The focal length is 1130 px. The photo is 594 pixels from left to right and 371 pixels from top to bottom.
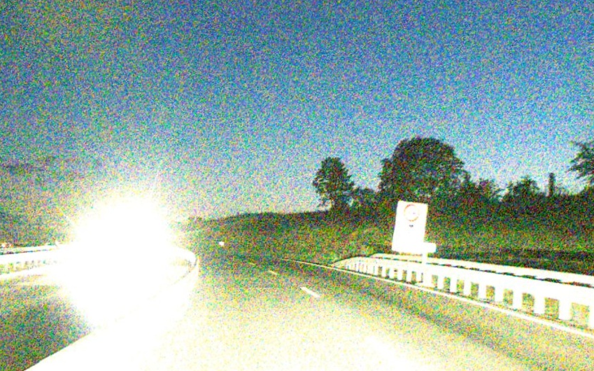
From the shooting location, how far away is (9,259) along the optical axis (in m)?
41.7

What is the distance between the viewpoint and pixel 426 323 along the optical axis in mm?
20870

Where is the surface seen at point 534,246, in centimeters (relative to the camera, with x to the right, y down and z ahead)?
(1107, 272, 5247)

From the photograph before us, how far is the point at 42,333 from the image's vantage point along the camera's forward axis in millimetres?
17726

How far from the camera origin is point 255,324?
19942 millimetres

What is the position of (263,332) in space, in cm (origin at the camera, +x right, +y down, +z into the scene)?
(-55, 226, 1815)

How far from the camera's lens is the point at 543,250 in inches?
1968

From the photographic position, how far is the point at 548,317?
23.5 metres

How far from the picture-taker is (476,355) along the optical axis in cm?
1504

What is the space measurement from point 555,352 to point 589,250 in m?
30.3

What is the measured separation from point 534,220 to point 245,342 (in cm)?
4625

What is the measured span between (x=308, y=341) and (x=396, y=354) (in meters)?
2.25

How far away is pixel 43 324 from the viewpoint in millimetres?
19784

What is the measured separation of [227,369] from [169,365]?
0.77 meters

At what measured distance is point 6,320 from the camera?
20.5 metres

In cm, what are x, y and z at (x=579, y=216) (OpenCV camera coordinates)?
(1315, 138, 5244)
